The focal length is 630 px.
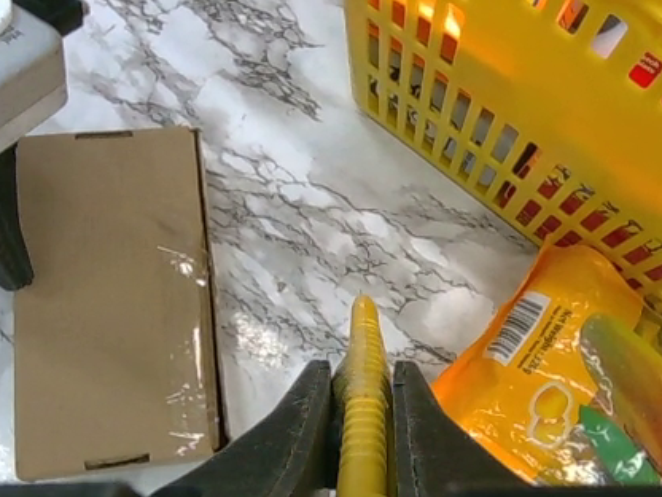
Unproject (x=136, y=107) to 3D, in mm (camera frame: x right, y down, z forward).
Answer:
(-125, -91, 425)

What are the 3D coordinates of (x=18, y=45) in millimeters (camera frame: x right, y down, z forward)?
(-82, -53, 176)

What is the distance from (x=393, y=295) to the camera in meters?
0.39

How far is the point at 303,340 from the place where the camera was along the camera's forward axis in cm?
38.0

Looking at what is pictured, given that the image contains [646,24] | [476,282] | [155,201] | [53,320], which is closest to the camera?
[646,24]

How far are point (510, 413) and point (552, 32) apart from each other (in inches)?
7.12

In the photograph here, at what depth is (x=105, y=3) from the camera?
1.474 feet

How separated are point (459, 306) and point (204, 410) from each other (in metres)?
0.17

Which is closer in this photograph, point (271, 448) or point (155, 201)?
point (271, 448)

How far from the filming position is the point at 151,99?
427mm

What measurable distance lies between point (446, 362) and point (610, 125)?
18.0 cm

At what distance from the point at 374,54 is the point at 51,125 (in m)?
0.21

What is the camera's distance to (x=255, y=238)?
400 mm

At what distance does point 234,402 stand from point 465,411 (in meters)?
0.14

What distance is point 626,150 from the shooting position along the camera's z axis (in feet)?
0.85

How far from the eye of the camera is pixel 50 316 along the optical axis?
0.33 metres

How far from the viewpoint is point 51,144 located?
35.6cm

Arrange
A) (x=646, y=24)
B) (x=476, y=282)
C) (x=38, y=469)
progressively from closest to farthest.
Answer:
(x=646, y=24) → (x=38, y=469) → (x=476, y=282)

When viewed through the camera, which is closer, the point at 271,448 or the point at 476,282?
the point at 271,448

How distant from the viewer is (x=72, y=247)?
338 millimetres

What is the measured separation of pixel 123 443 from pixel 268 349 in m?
0.10

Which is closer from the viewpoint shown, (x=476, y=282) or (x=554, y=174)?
(x=554, y=174)

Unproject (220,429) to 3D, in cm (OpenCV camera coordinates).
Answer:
(-5.6, 9.2, 32.0)
